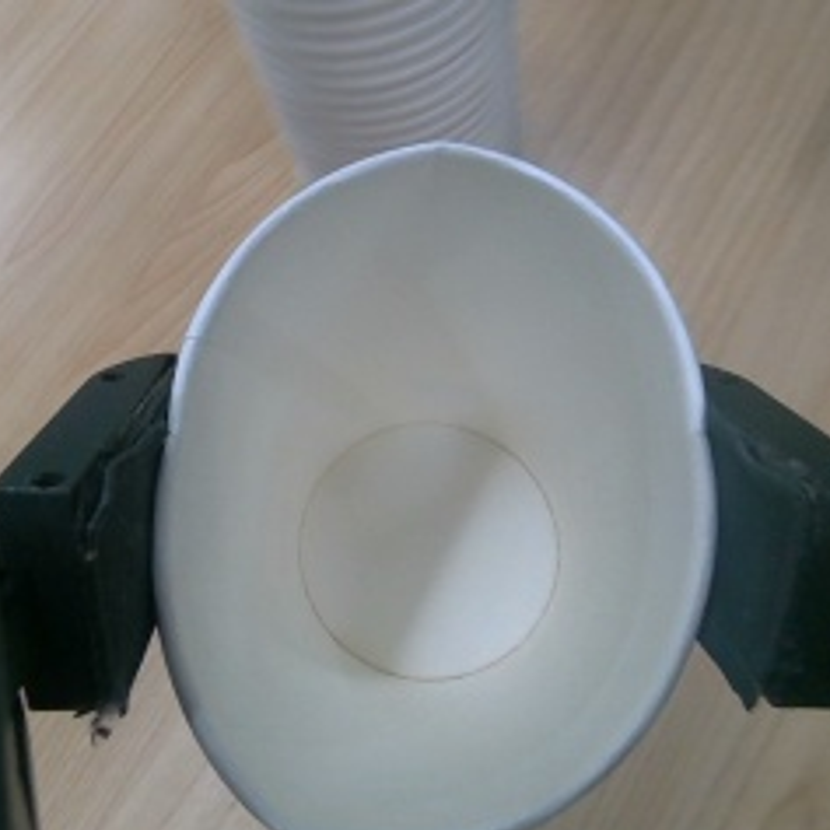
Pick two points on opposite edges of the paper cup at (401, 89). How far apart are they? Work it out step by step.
Real span: about 6.9 cm
Endpoints: (267, 89), (516, 89)
Span in pixels = 516 - 267 = 249 px
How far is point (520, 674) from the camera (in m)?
0.11
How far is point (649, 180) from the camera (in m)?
0.24
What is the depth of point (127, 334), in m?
0.25
